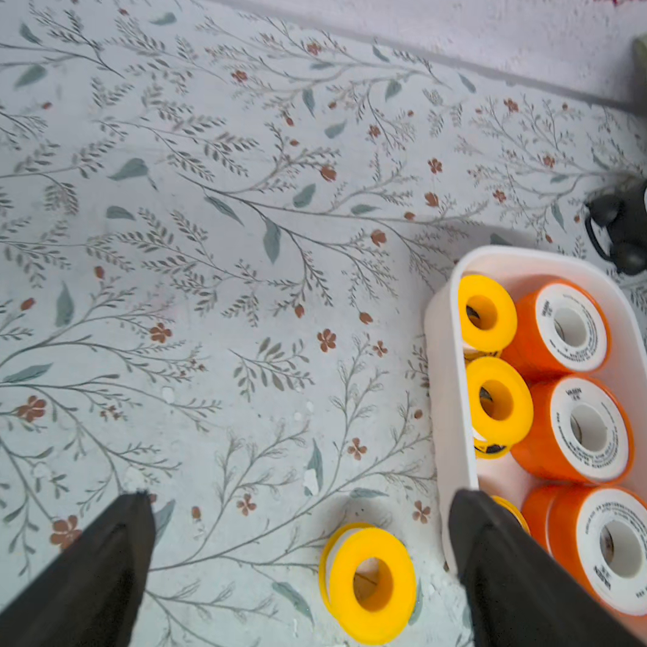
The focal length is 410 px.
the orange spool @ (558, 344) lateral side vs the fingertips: Right
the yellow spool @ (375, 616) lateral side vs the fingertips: Right
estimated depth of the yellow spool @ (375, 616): 249 mm
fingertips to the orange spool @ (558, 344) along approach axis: 197 mm
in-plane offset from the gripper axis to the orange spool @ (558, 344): Right 188 mm and down 94 mm
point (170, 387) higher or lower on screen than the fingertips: Higher
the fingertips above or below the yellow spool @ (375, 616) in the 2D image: Above
